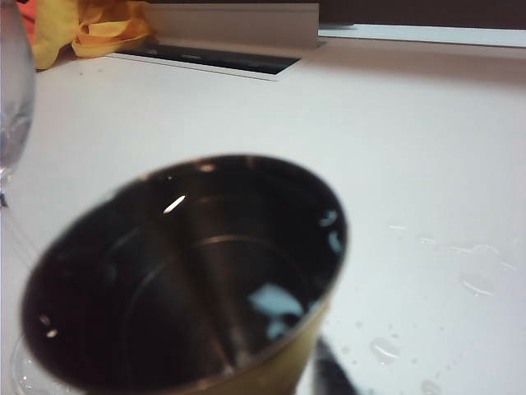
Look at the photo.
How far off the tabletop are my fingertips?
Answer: approximately 7.1 cm
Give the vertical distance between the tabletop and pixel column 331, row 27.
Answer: approximately 1.5 cm
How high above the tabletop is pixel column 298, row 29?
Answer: approximately 2.3 cm
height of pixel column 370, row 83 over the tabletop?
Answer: approximately 0.0 cm
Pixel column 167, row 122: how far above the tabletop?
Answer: approximately 0.0 cm
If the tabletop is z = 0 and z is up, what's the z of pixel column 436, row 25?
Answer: approximately 2.2 cm
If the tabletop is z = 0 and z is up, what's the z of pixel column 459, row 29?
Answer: approximately 1.8 cm
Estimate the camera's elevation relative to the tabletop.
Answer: approximately 15.7 cm
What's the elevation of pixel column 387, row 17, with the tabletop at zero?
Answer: approximately 3.0 cm
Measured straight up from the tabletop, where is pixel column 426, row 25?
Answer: approximately 2.2 cm
